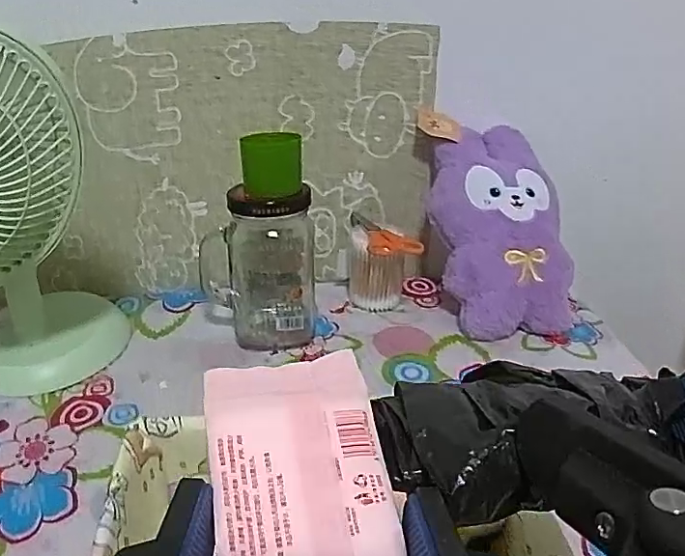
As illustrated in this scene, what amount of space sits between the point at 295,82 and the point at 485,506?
521 mm

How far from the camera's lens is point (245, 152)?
1.571 feet

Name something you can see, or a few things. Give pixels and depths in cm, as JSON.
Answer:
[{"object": "pink pack", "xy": [309, 540], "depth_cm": 10.9}]

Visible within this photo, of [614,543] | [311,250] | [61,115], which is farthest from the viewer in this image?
[311,250]

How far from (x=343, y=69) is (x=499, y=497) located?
1.725 feet

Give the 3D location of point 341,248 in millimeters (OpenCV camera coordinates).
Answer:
(-1, -33, 664)

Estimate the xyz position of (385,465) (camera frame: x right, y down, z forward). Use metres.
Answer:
(0.010, 0.040, 0.123)

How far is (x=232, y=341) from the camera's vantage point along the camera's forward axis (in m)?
0.552

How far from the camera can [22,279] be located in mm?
487

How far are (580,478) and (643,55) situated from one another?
0.693 meters

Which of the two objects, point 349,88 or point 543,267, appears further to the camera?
point 349,88

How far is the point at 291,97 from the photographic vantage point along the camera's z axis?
1.936 ft

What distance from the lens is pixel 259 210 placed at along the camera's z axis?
1.576 ft

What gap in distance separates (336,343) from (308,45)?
0.298 m

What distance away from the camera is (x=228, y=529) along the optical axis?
0.110m

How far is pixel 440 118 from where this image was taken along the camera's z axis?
0.610m

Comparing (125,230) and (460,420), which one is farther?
(125,230)

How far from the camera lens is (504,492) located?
132 millimetres
